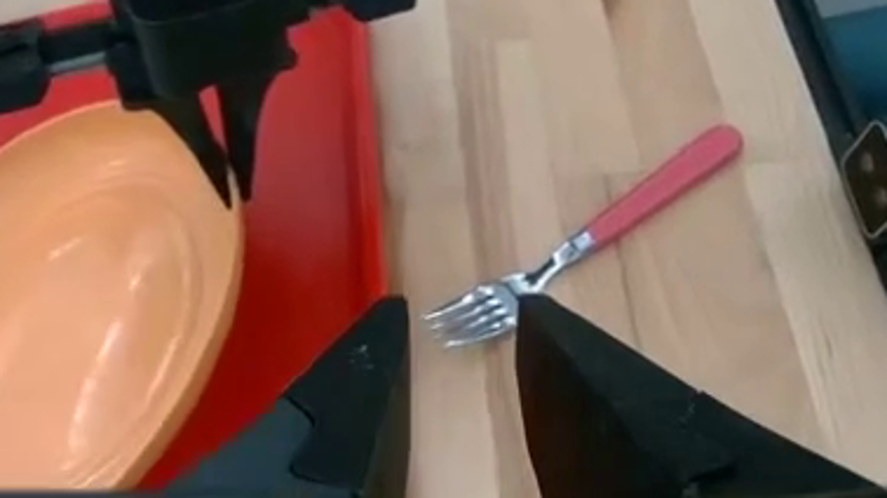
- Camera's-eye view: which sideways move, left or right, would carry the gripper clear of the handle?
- Left.
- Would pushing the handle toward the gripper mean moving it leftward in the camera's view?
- Yes.
